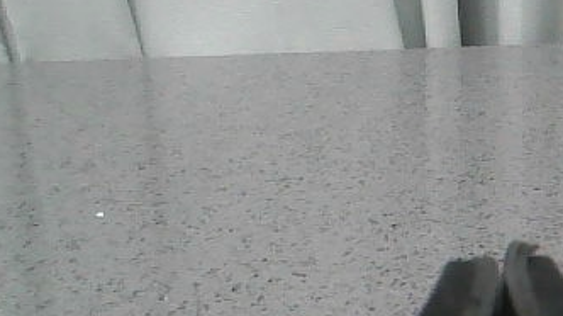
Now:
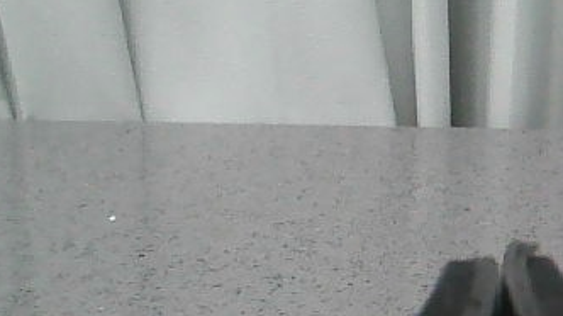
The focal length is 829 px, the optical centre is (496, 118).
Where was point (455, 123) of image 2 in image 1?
[465, 41]
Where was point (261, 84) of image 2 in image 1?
[263, 13]
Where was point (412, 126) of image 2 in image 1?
[421, 47]
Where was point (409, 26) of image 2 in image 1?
out of view
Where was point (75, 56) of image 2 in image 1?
out of view
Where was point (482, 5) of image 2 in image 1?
out of view
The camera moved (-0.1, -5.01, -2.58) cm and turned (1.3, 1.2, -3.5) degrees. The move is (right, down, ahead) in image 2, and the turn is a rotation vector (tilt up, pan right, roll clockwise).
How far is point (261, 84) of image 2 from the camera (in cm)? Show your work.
Match in image 1: (263, 13)
Lens distortion: small
Without the rotation = (263, 13) rotated by (-1.3, -1.2, 3.5) degrees = (251, 17)
Shift in y = 17 - 84 = -67 px
Pixels from centre = 17 - 118 = -101 px
Depth = (focal length · move down - pixels from centre · move ahead) / shift = (829 · (-5.01) - (-101) · (-2.58)) / (-67) = (-4153.29 - 260.58) / (-67) = -4413.87 / (-67) = 65.9 cm
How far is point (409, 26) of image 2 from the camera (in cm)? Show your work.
Match in image 1: out of view, so can't triangulate
Depth ≈ 68.0 cm
